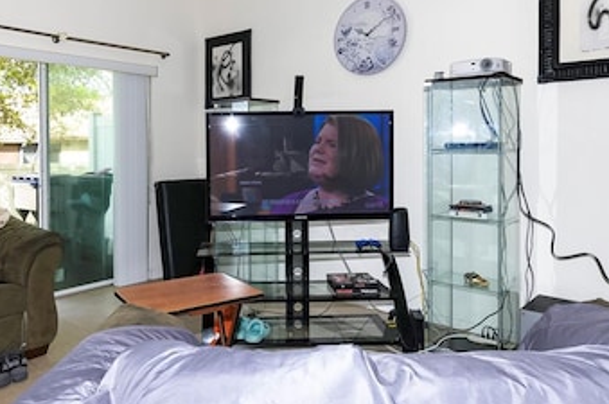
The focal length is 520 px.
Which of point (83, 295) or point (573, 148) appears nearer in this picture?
point (573, 148)

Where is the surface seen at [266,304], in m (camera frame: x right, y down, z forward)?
(-0.27, 0.67, 3.50)

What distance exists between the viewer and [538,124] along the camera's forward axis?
308 centimetres

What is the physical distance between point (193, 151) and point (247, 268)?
5.81 feet

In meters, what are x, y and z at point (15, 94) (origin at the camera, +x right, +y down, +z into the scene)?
(-2.22, -0.83, 3.68)

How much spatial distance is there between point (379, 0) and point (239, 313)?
2.31m

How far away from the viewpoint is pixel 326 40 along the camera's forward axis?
389 centimetres

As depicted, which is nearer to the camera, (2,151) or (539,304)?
(539,304)

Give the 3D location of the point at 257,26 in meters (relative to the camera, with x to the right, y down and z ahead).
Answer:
(-0.41, -1.51, 4.27)

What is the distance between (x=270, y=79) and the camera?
166 inches

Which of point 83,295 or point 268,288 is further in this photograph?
point 83,295

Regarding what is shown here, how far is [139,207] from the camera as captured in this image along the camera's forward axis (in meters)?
4.39

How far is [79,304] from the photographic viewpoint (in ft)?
12.8

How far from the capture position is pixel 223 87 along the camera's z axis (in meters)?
4.49

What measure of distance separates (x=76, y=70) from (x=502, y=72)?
3139mm

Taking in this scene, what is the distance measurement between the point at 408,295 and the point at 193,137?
2.42 meters

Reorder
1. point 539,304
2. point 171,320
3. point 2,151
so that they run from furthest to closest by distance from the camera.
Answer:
point 2,151
point 539,304
point 171,320

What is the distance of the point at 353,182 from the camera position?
10.3ft

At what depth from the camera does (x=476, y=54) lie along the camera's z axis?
3.26 metres

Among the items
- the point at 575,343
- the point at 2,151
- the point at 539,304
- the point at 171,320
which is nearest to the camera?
the point at 575,343

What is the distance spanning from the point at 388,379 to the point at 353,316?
2671 millimetres

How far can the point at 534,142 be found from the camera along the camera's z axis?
3.10m

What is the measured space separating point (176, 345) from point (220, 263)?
2.65 meters
